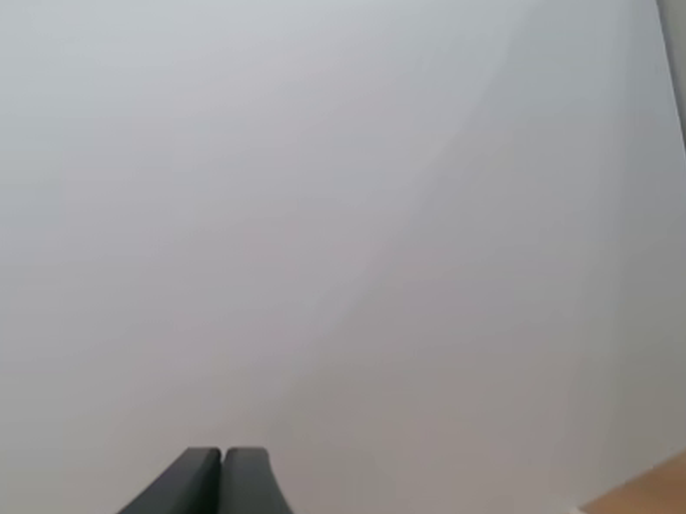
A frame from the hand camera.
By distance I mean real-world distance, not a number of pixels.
straight-line distance the spot at (129,292) to the spot at (534,247):
16.2 inches
estimated 3D distance, the spot at (558,77) to the spot at (638,125):
4.8 inches
closer to viewer the spot at (349,191) vs the spot at (638,125):
the spot at (349,191)
depth to the spot at (141,336):
21.2 inches
the spot at (534,247) distance from lens:
28.1 inches
measured depth of the spot at (129,292):
20.9 inches
the spot at (558,77) distance to camera:
28.1 inches
